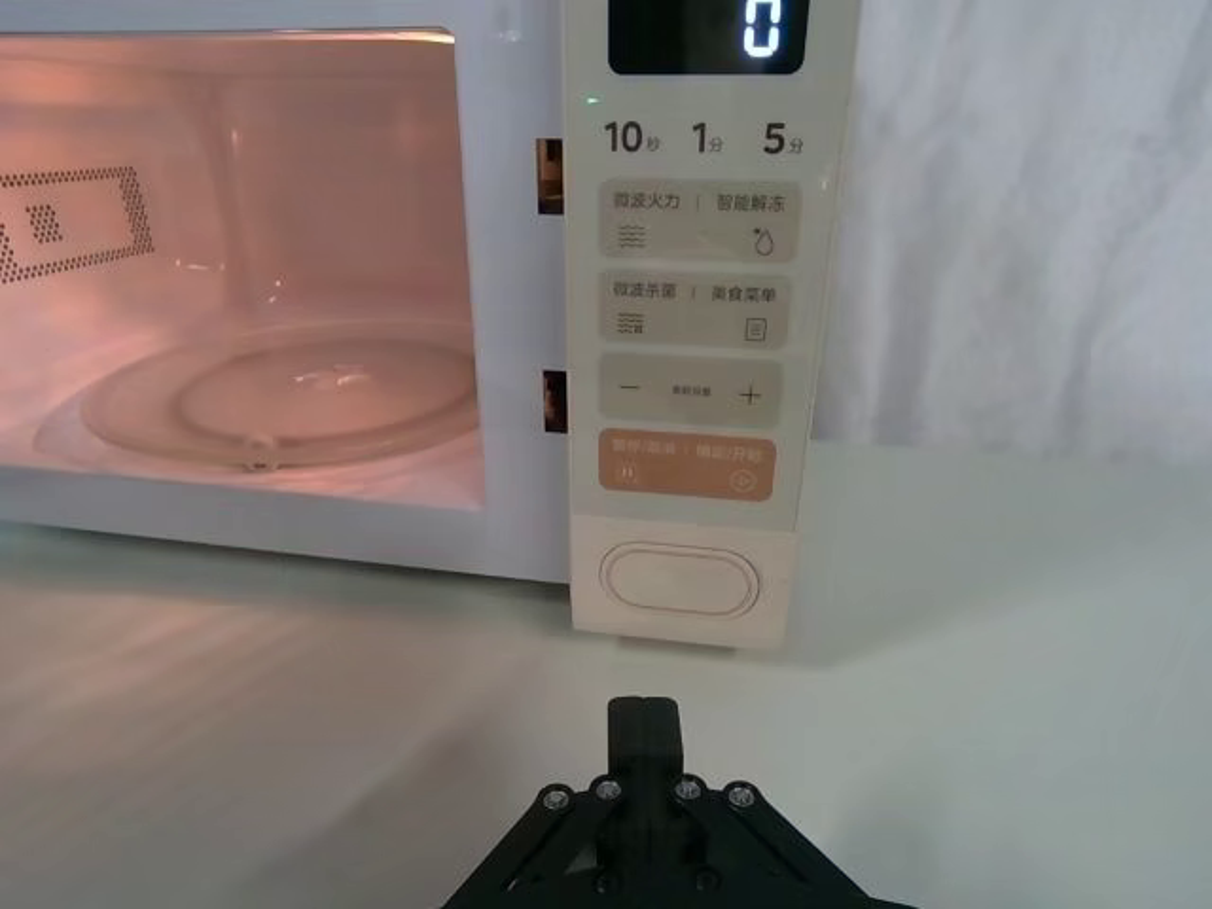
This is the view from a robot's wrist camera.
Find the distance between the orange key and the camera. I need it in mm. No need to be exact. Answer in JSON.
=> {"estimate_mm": 249}
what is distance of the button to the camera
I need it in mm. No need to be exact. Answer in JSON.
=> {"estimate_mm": 270}
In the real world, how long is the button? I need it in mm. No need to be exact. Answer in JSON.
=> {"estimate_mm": 57}
